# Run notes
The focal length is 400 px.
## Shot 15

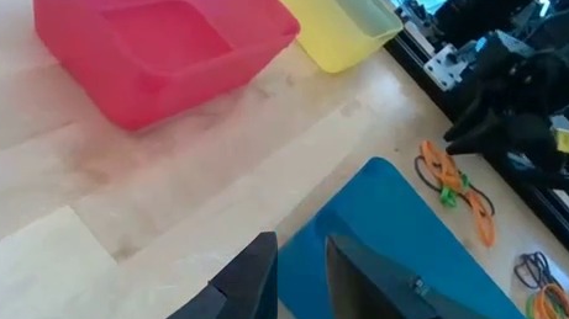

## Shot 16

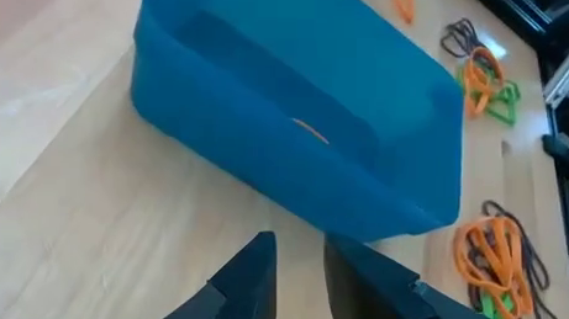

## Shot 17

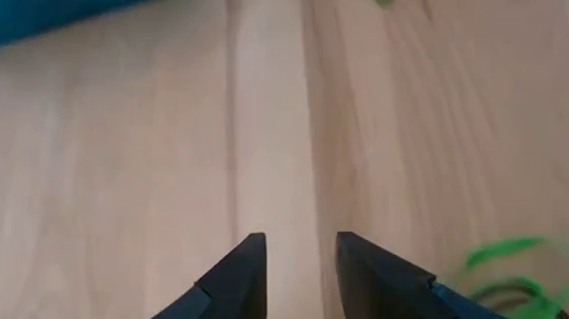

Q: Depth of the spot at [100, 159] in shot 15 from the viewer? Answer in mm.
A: Its depth is about 252 millimeters.
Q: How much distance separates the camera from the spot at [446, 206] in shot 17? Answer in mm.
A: The spot at [446, 206] in shot 17 sits about 200 millimeters away.
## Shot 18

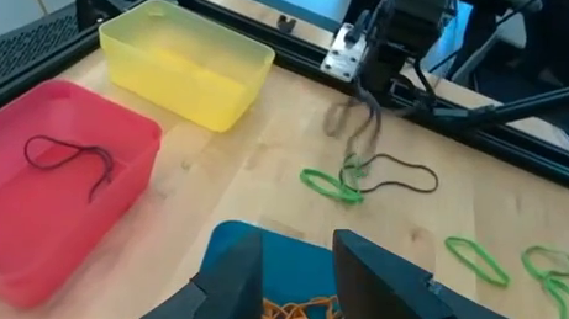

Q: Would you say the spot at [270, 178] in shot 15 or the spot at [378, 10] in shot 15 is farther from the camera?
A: My answer is the spot at [378, 10] in shot 15.
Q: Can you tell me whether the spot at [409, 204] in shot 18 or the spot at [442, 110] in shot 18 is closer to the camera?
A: That would be the spot at [409, 204] in shot 18.
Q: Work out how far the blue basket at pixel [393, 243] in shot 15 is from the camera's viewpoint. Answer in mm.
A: Looks like 343 millimeters.
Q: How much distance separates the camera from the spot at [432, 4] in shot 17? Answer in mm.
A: Roughly 239 millimeters.
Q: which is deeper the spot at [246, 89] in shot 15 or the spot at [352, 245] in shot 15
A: I'd go with the spot at [246, 89] in shot 15.
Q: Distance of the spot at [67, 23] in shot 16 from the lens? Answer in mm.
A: Looks like 217 millimeters.
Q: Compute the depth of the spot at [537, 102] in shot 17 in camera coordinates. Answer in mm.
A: Approximately 212 millimeters.
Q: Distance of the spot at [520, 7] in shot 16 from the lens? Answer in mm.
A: It's about 596 millimeters away.
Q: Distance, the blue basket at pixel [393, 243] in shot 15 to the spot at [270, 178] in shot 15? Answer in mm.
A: Somewhere around 119 millimeters.
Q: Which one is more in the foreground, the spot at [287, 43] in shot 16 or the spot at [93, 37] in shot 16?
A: Going with the spot at [93, 37] in shot 16.
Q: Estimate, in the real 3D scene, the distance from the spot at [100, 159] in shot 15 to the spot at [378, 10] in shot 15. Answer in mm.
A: About 425 millimeters apart.
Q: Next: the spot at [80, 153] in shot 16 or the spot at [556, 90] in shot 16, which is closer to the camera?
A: The spot at [80, 153] in shot 16 is closest.
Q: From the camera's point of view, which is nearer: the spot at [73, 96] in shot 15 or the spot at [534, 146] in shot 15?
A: It looks like the spot at [73, 96] in shot 15 is nearer.
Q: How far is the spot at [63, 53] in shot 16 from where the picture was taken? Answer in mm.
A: It's about 207 millimeters away.
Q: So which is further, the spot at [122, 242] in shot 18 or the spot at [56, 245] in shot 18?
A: The spot at [122, 242] in shot 18 is deeper.
